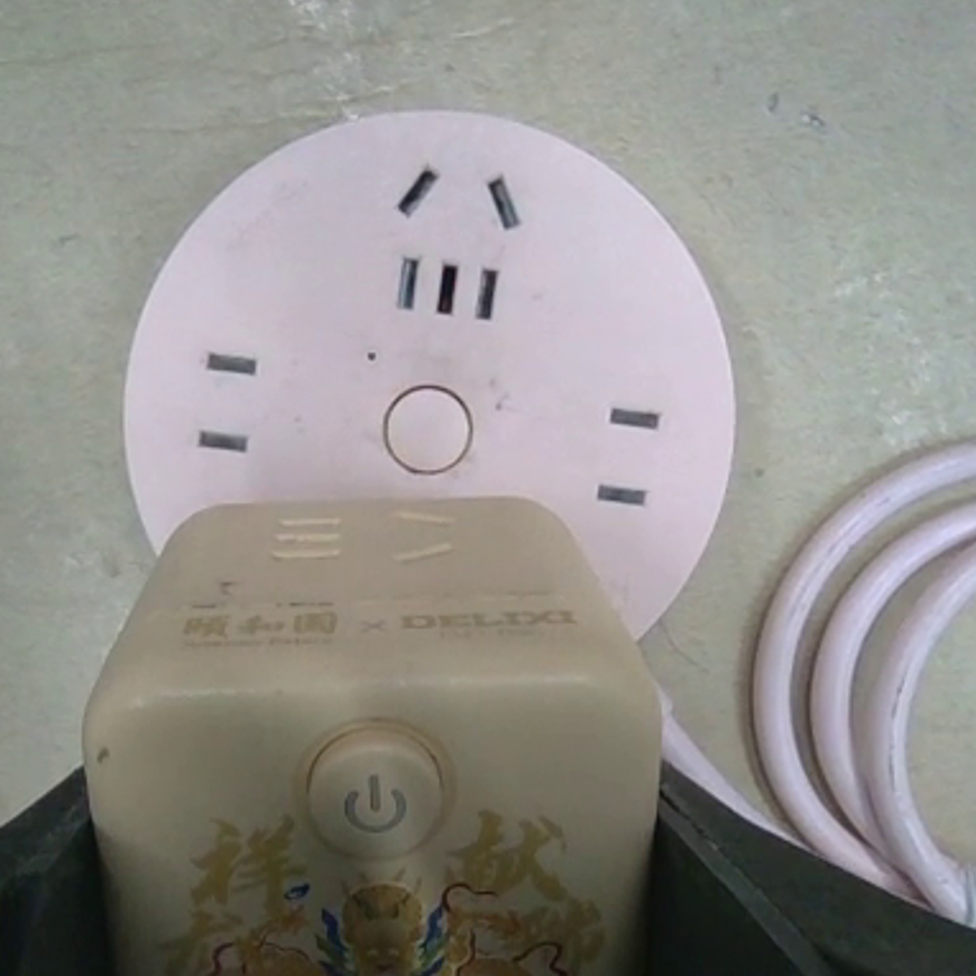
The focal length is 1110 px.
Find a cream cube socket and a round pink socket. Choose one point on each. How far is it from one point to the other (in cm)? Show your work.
Cream cube socket: pixel (371, 726), depth ≈ 10.2 cm
Round pink socket: pixel (433, 328), depth ≈ 17.9 cm
Difference across the image ≈ 5.3 cm
Depth difference = 17.9 - 10.2 = 7.7 cm
Distance = sqrt(difference across the image^2 + depth difference^2) = sqrt(5.3^2 + 7.7^2) = 9.3 cm
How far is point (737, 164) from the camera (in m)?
0.201
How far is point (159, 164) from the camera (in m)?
0.202
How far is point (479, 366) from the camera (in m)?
0.180
